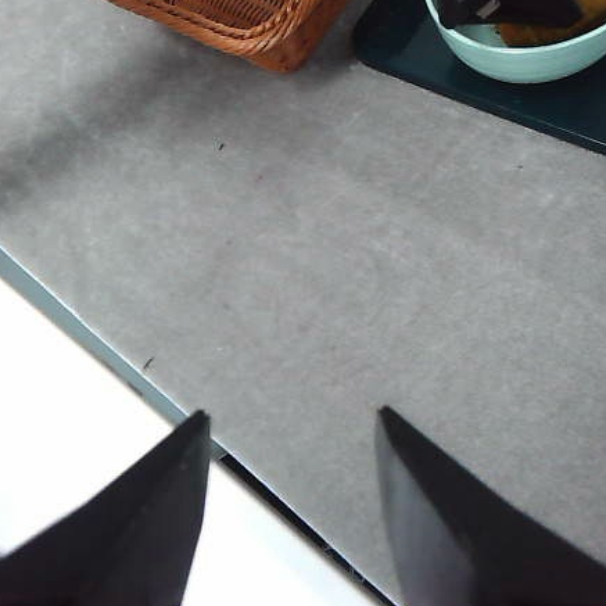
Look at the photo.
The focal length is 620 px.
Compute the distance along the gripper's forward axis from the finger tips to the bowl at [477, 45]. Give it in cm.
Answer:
24.5 cm
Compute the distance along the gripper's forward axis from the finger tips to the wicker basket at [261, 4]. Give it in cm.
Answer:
40.1 cm
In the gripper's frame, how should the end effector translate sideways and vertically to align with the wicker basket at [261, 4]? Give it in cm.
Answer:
left: 2.1 cm, up: 9.4 cm
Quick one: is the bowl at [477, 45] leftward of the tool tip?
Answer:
nope
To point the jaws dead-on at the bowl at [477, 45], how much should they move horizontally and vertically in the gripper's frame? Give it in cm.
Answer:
right: 9.7 cm, up: 6.8 cm
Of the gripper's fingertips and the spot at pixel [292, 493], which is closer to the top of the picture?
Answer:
the gripper's fingertips
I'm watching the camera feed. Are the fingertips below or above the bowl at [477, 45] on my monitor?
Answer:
below
